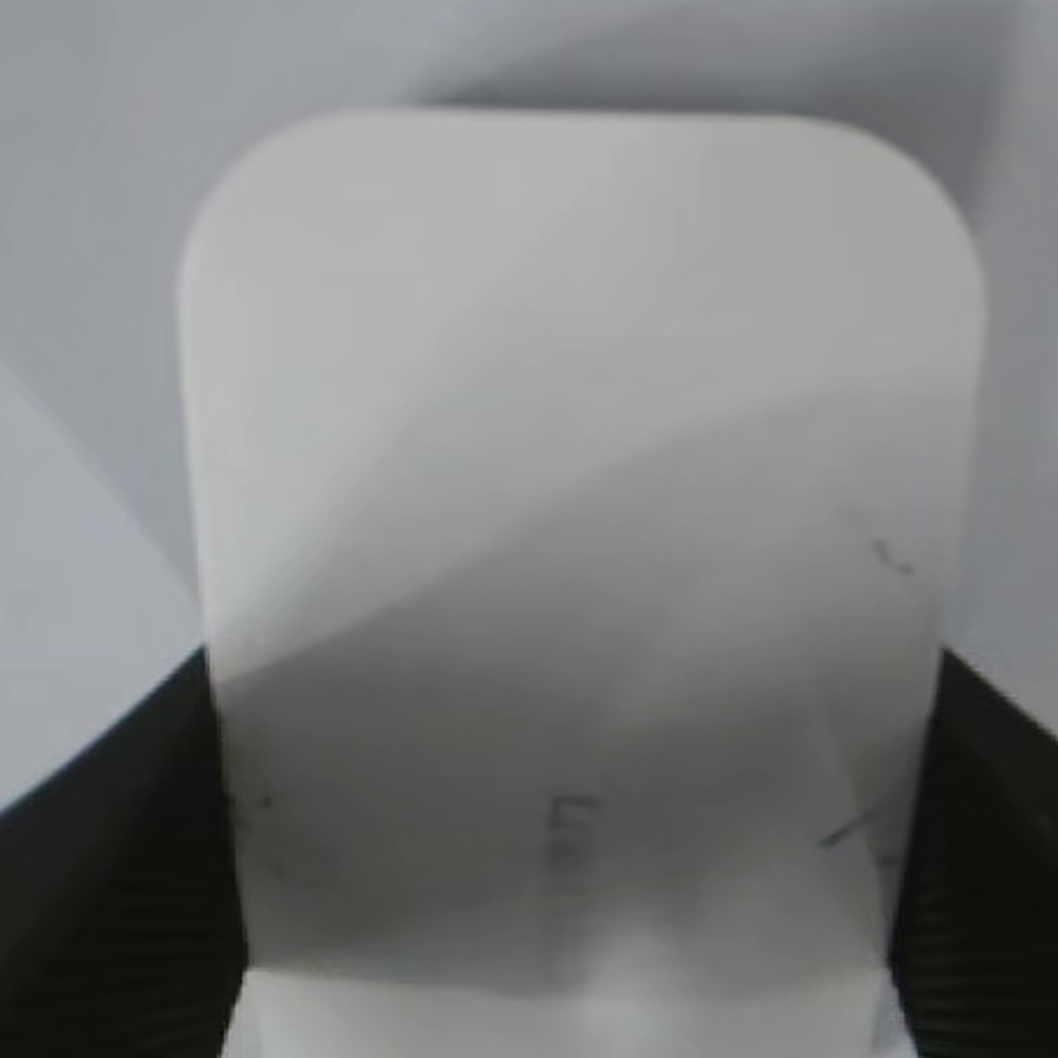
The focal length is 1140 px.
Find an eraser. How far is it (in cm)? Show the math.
Pixel: (572, 404)
Edge pixels: (201, 583), (942, 583)
Apparent size = 942 - 201 = 741 px
Real size ≈ 6.0 cm
Depth = focal length × real size / apparent size = 1140 × 6.0 / 741 = 9.2 cm
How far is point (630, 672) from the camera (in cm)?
9.5
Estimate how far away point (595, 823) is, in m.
0.100
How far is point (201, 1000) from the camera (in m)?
0.095
